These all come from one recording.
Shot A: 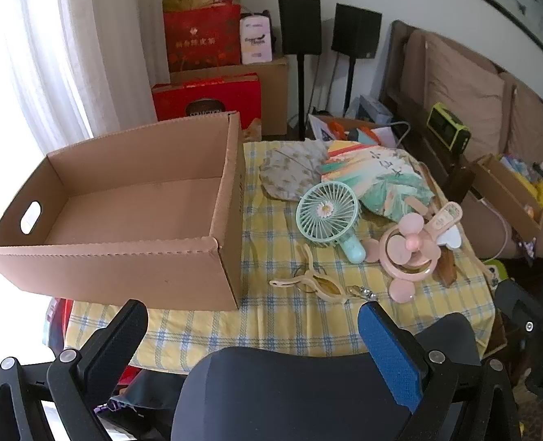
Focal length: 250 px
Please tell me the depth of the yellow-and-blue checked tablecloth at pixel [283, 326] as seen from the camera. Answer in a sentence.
Seen from the camera, the yellow-and-blue checked tablecloth at pixel [283, 326] lies at a depth of 241 millimeters.

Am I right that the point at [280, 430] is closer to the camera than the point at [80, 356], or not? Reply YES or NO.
NO.

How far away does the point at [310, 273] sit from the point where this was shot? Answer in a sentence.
The camera sees the point at [310, 273] at a depth of 275 millimeters.

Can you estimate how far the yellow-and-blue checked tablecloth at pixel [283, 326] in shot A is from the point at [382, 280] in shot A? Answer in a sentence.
From the point at [382, 280] in shot A to the yellow-and-blue checked tablecloth at pixel [283, 326] in shot A it is 135 millimeters.

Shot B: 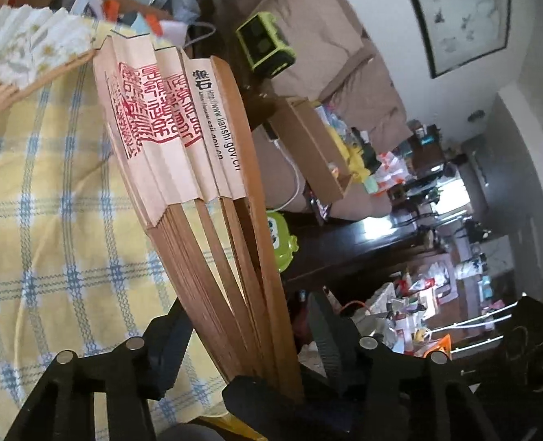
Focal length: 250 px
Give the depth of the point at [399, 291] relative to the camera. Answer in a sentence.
The camera is separated from the point at [399, 291] by 1404 millimeters.

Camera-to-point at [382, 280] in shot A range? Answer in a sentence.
The distance between the lens and the point at [382, 280] in shot A is 281 millimeters.

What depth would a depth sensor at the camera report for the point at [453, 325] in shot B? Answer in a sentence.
The point at [453, 325] in shot B has a depth from the camera of 1618 millimeters.

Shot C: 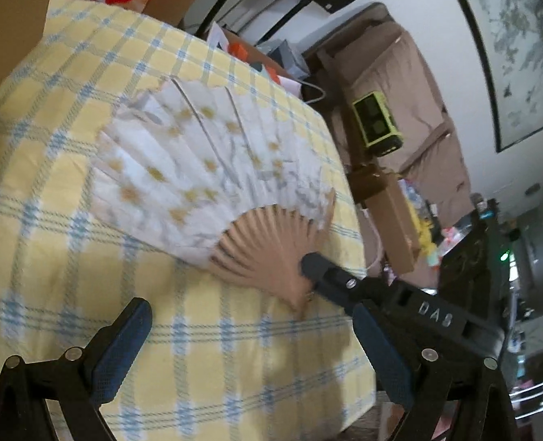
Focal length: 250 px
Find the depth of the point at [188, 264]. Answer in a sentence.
The estimated depth of the point at [188, 264] from the camera is 132 millimeters.

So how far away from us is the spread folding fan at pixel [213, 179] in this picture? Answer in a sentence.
The depth of the spread folding fan at pixel [213, 179] is 163 millimeters.

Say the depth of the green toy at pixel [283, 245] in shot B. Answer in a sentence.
The green toy at pixel [283, 245] in shot B sits 755 millimeters from the camera.

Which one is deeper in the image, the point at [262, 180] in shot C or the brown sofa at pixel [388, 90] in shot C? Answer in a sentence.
Of the brown sofa at pixel [388, 90] in shot C and the point at [262, 180] in shot C, the one sitting further away is the brown sofa at pixel [388, 90] in shot C.

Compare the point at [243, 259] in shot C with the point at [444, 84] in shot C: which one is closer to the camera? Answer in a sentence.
Between the point at [444, 84] in shot C and the point at [243, 259] in shot C, the nearer to the camera turns out to be the point at [243, 259] in shot C.

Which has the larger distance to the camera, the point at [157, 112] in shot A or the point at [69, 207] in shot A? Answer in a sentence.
From the camera's viewpoint, the farther of the point at [157, 112] in shot A and the point at [69, 207] in shot A is the point at [157, 112] in shot A.

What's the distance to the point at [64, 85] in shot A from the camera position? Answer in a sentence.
From the lens, the point at [64, 85] in shot A is about 260 millimeters away.

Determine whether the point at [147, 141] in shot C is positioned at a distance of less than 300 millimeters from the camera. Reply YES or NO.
YES.

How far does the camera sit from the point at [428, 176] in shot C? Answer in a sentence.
The camera is separated from the point at [428, 176] in shot C by 1208 millimeters.

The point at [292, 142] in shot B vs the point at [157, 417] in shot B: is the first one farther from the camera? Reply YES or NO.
YES.

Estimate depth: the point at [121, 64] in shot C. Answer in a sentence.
Measured from the camera, the point at [121, 64] in shot C is 135 millimeters away.

